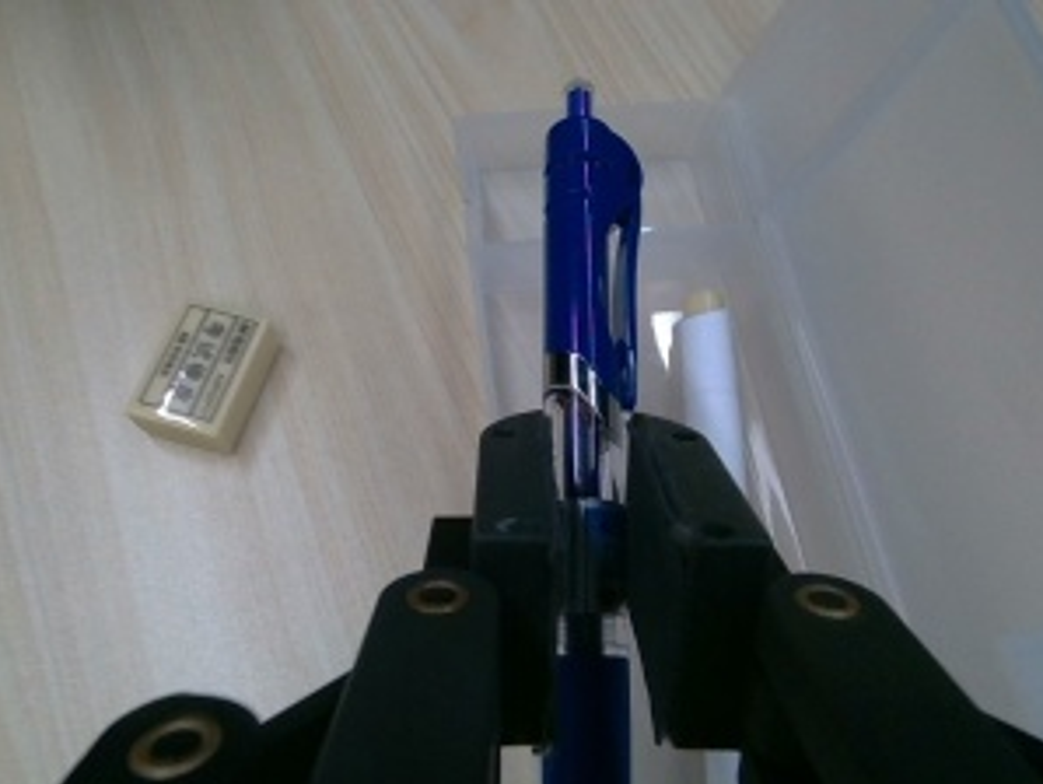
### Compare the white stick with the pen: which one is closer to the camera? Format: JSON
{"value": "pen"}

### The eraser or the case, farther from camera? Format: JSON
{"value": "eraser"}

### Tell me if the eraser is wider than 1 centimetre. Format: JSON
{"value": true}

